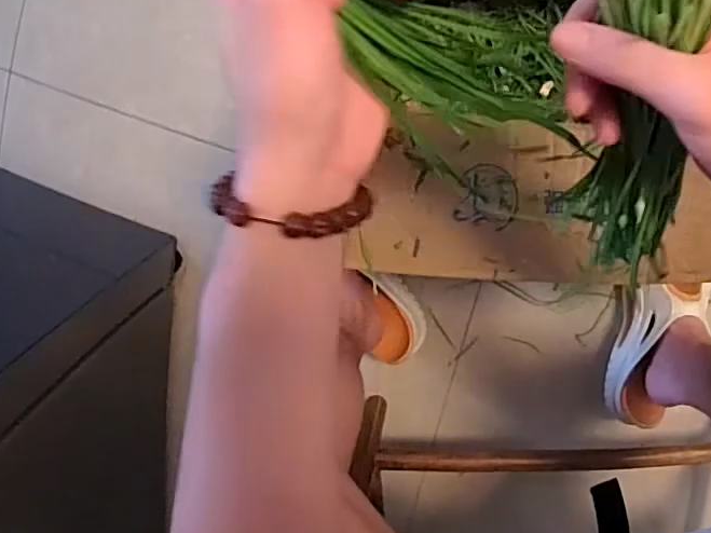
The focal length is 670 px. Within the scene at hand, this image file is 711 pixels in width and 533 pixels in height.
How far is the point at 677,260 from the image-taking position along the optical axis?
50.3 centimetres

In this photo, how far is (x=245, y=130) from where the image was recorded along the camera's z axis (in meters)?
0.254

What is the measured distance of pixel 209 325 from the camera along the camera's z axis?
0.276 metres

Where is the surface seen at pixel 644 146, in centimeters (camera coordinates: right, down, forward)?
(12.5, -5.2, 26.7)

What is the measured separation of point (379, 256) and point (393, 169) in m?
0.075

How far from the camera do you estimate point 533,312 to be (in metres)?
0.894

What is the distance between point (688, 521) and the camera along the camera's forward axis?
101.4 cm

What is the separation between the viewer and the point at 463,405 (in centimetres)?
95.8

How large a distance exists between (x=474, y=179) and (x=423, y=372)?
0.472 metres

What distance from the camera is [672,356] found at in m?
0.731

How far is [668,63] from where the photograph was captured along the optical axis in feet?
0.713

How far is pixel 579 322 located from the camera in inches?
34.96

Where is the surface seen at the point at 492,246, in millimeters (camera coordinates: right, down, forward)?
(115, -17, 549)

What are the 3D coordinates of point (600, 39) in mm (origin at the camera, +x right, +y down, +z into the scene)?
(91, -86, 227)
